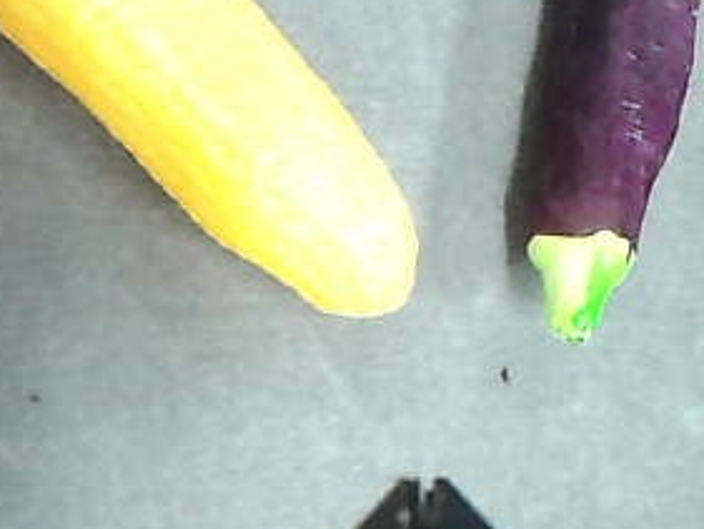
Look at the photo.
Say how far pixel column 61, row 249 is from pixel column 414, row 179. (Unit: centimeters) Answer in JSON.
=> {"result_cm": 9.3}
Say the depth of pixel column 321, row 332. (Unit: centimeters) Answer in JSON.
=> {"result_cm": 27.7}
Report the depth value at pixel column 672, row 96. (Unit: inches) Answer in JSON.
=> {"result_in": 11.8}
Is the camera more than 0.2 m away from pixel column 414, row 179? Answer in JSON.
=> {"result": true}
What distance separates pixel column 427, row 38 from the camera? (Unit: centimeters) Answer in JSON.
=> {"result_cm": 30.9}
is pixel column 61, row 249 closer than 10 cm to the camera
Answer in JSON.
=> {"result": false}
